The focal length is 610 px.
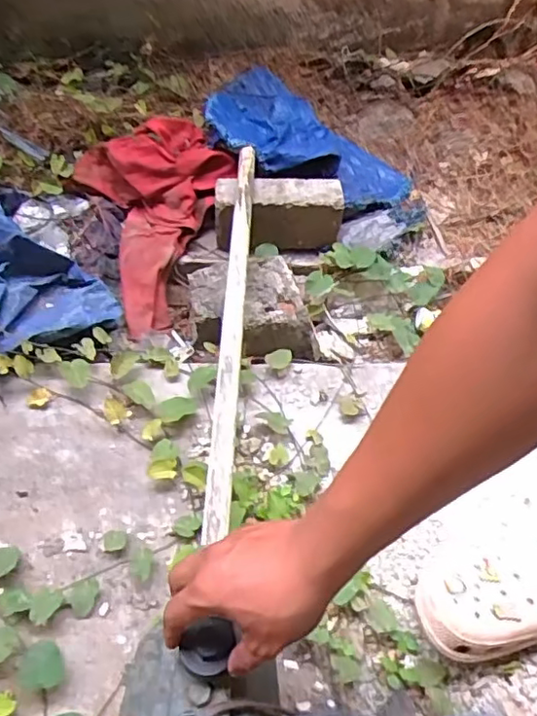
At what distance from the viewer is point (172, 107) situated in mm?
1177

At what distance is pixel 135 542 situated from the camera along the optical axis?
2.346 feet

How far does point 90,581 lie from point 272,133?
0.76 metres

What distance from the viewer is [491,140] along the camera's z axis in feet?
3.83

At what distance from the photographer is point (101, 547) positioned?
727 millimetres

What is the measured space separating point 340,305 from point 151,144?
408mm

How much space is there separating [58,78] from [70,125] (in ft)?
0.68

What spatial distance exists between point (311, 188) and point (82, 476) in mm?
565

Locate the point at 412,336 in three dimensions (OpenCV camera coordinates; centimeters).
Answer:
(23.4, -3.6, 97.9)

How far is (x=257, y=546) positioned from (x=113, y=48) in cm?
109.5

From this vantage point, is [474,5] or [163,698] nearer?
[163,698]

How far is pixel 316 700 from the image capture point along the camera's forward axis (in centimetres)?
64.4

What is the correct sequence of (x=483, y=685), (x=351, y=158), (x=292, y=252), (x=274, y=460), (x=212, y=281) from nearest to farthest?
1. (x=483, y=685)
2. (x=274, y=460)
3. (x=212, y=281)
4. (x=292, y=252)
5. (x=351, y=158)

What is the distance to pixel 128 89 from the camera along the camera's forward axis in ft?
3.92

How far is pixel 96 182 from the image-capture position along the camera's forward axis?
1.02m

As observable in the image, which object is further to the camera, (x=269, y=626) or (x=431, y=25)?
(x=431, y=25)

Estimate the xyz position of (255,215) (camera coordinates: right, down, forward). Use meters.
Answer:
(-0.020, -0.225, 0.950)

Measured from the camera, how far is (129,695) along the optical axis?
0.53 m

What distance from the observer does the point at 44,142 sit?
3.447 ft

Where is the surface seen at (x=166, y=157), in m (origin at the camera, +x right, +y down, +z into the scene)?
(-0.167, -0.331, 0.993)

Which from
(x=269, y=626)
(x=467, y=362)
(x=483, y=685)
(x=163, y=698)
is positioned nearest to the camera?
(x=467, y=362)

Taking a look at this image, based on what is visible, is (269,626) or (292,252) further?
(292,252)

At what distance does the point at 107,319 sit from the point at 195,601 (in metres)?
0.55
